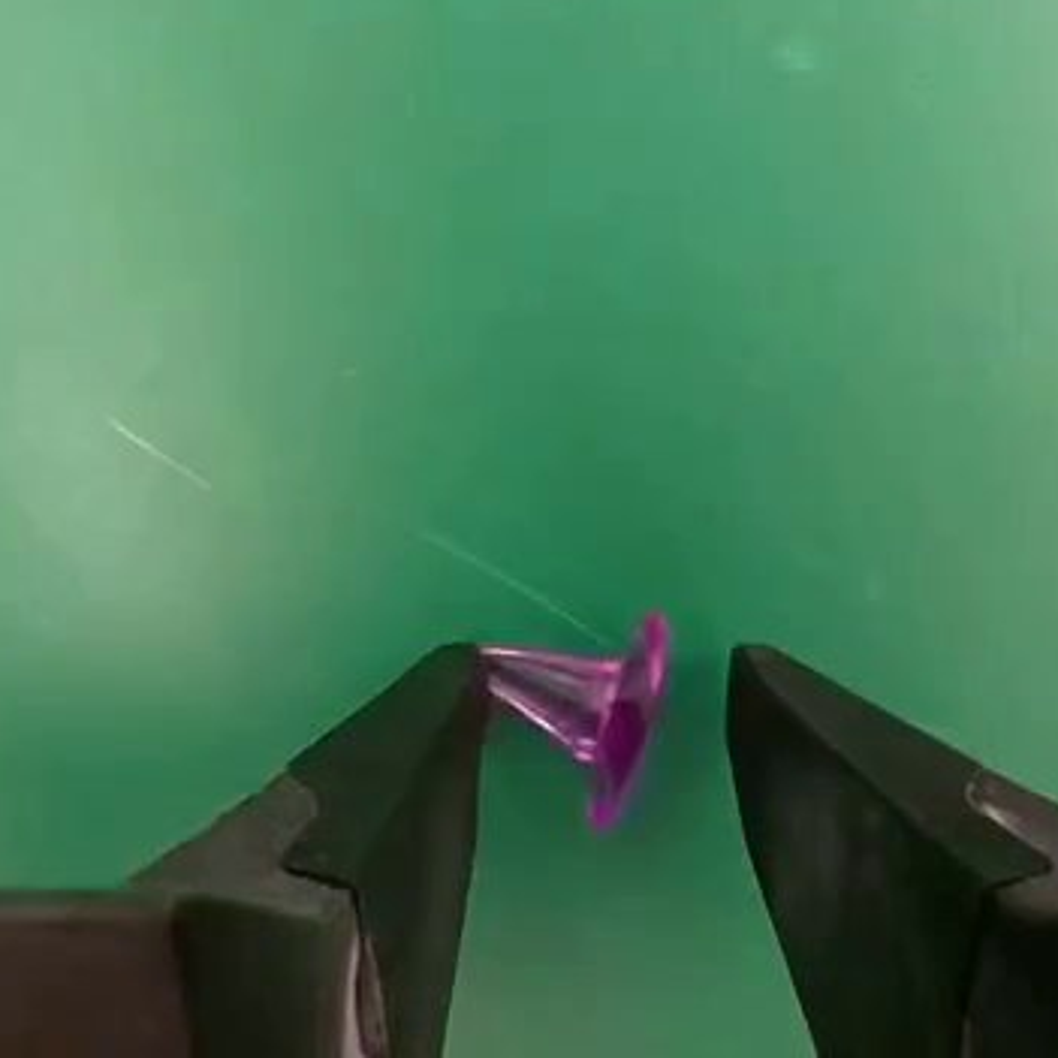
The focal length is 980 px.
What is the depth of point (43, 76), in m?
0.103
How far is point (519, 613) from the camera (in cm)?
11.1
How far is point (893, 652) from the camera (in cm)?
11.6
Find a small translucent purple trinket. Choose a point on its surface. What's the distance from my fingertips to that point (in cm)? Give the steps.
Where the fingertips would meet: at (600, 694), depth ≈ 11.0 cm
Small translucent purple trinket: at (598, 712), depth ≈ 11.3 cm
Ahead = object depth - fingertip depth = 11.3 - 11.0 = 0.3 cm
Right of the fingertips ≈ 0.0 cm
Down from the fingertips ≈ 0.3 cm
Straight-line distance = sqrt(ahead^2 + right^2 + down^2) = sqrt(0.3^2 + 0.0^2 + 0.3^2) = 0.4 cm
